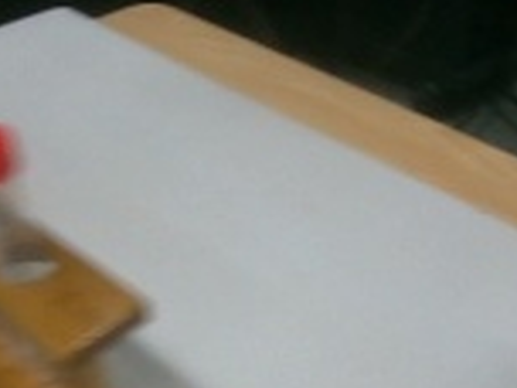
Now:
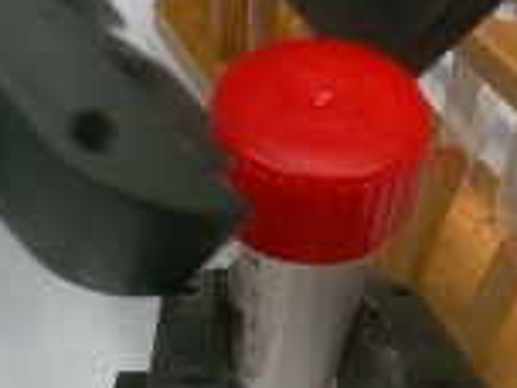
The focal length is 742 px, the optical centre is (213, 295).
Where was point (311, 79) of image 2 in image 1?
moved
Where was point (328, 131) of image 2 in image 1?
moved
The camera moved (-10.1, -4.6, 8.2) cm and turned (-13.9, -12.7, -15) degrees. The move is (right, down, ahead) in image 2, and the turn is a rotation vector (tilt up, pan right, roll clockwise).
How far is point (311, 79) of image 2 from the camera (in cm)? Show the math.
Match in image 1: it moved, so can't triangulate
Estimated depth ≈ 5.7 cm
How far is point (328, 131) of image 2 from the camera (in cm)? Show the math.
Match in image 1: it moved, so can't triangulate
Estimated depth ≈ 5.3 cm
